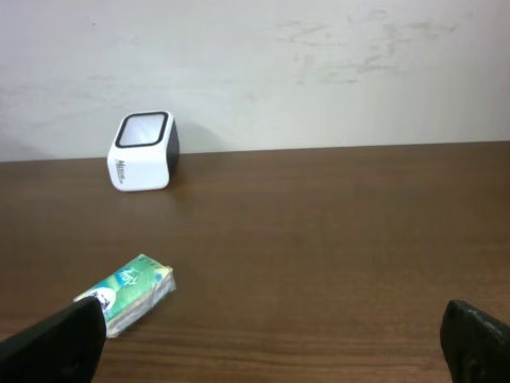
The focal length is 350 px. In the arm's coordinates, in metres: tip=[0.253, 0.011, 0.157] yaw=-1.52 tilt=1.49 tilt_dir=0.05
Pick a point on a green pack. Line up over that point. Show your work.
Green pack: at (131, 293)
Spot straight below the gripper: below the image
Error right in the image ≈ -0.137 m
Error up in the image ≈ 0.155 m
Image right, in the arm's axes = (cos(yaw), sin(yaw)) = (cos(-1.52), sin(-1.52)) = (0.051, -0.999)
Image up, in the arm's axes = (-sin(yaw), cos(yaw)) = (0.999, 0.051)
Move = error right × image right + error up × image up = -0.137 × (0.051, -0.999) + 0.155 × (0.999, 0.051) = (0.148, 0.145) m
Target = tip + move = (0.253, 0.011) + (0.148, 0.145) = (0.401, 0.156) m
Length of the move = √(0.148² + 0.145²) = 0.207 m
Lined up before the move (within 0.02 m)? 0.207 ≥ 0.02, so no
